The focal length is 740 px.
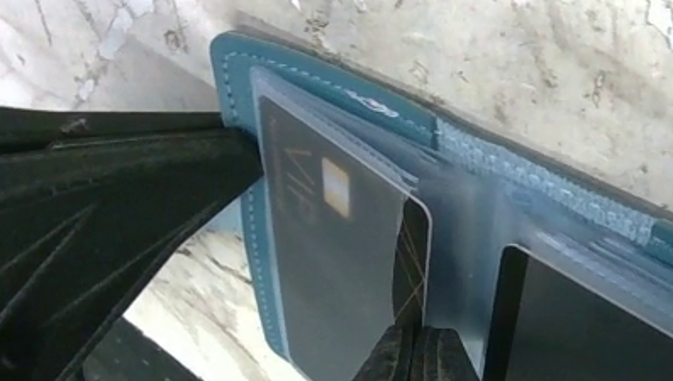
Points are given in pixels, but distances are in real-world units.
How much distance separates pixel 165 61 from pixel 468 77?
0.317 feet

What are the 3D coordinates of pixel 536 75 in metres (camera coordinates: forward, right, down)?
(0.116, 0.032, -0.019)

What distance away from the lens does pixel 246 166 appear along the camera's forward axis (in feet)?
0.572

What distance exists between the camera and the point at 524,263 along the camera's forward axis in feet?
0.414

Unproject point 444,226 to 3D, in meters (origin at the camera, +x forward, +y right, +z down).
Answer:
(0.137, 0.021, 0.007)

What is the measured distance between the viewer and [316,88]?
0.153m

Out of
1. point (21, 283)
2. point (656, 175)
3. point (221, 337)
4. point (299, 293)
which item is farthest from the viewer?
point (221, 337)

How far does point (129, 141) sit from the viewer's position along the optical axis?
0.164 metres

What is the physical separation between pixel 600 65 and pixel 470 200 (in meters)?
0.035

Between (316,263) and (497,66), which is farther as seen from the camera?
(316,263)

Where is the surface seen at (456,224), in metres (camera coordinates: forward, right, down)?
(0.135, 0.023, 0.006)

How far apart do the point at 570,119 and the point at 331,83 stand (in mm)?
51

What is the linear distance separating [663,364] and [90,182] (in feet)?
0.379

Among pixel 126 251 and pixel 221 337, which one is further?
pixel 221 337

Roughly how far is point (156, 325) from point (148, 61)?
0.415 feet

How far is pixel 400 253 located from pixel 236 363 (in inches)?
5.05

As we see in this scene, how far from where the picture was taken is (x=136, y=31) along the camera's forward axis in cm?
20.0

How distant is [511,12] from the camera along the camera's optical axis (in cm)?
11.5

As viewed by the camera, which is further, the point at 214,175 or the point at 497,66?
the point at 214,175

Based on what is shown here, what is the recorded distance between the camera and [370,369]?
4.53 inches

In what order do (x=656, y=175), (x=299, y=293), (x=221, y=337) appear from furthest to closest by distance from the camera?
1. (x=221, y=337)
2. (x=299, y=293)
3. (x=656, y=175)

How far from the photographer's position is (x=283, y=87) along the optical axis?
158 millimetres

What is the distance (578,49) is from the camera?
0.358ft
